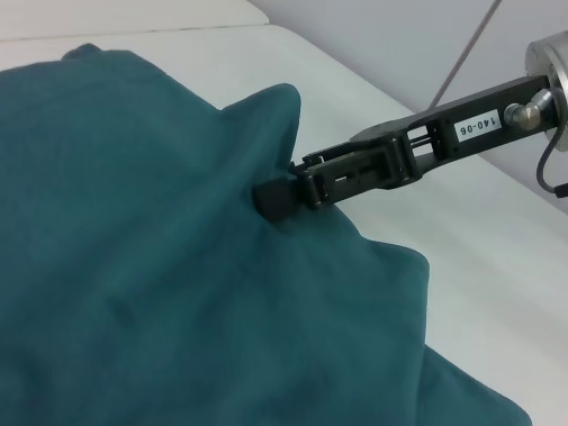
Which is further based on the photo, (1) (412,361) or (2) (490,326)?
(2) (490,326)

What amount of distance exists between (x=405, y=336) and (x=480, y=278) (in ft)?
0.54

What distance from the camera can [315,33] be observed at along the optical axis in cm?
74.4

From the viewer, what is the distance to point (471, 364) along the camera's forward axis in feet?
1.23

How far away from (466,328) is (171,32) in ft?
1.13

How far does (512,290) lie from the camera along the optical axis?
18.60 inches

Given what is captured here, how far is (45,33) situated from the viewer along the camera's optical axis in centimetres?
46.6

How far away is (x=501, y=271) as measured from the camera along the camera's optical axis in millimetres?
489

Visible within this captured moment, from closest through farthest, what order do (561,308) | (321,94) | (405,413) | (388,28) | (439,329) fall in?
(405,413), (439,329), (561,308), (321,94), (388,28)

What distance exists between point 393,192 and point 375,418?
0.881 feet

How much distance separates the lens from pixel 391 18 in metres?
0.70

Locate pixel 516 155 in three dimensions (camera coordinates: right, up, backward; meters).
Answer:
(0.230, 0.057, -0.684)

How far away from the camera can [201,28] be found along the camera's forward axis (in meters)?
0.62

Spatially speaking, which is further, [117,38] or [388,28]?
[388,28]

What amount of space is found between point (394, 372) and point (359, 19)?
50.2 cm

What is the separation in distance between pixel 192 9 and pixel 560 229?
1.283 ft

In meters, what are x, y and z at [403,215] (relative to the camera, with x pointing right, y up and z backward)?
(0.086, -0.002, -0.493)

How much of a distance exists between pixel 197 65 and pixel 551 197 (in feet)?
1.20

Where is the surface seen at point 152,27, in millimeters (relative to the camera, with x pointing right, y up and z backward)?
(-107, 150, -563)

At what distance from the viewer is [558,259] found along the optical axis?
1.833 feet

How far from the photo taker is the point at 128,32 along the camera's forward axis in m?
0.53

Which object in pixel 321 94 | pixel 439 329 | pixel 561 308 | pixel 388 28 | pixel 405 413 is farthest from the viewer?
pixel 388 28

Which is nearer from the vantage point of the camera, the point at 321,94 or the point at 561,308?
the point at 561,308
